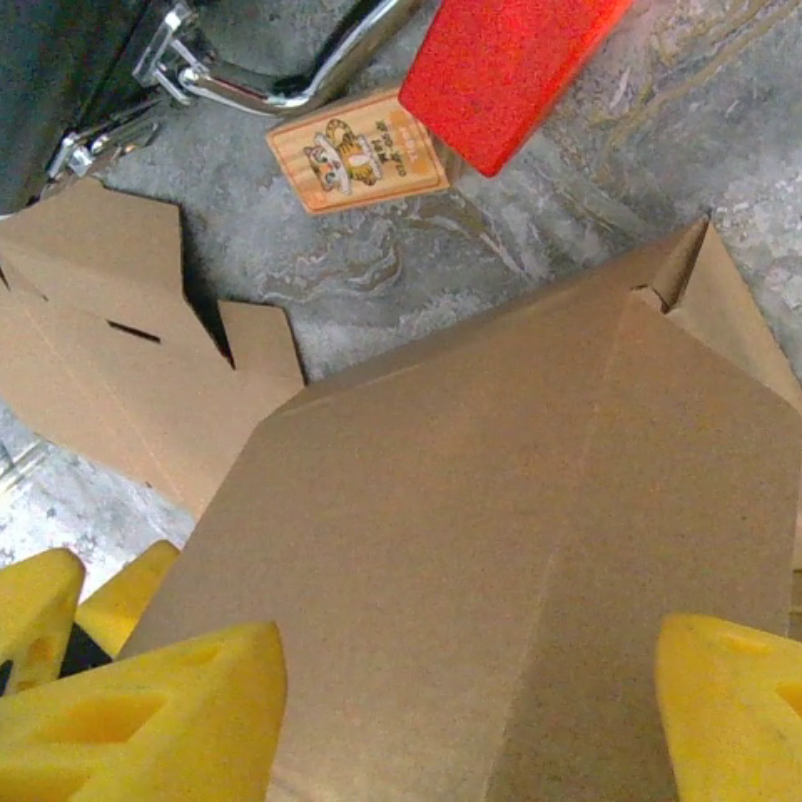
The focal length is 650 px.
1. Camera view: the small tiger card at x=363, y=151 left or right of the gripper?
From what I can see, left.
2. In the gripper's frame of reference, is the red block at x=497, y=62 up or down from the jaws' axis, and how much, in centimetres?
The gripper's vertical error to the red block at x=497, y=62, expressed in its own frame, is 7.8 cm up.
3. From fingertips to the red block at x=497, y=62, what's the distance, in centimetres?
Close to 11.4 cm.
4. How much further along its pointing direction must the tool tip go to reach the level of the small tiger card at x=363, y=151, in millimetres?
Roughly 131 mm.
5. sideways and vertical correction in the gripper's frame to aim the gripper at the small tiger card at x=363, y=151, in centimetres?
Move the gripper 2.9 cm to the left and 5.7 cm up.
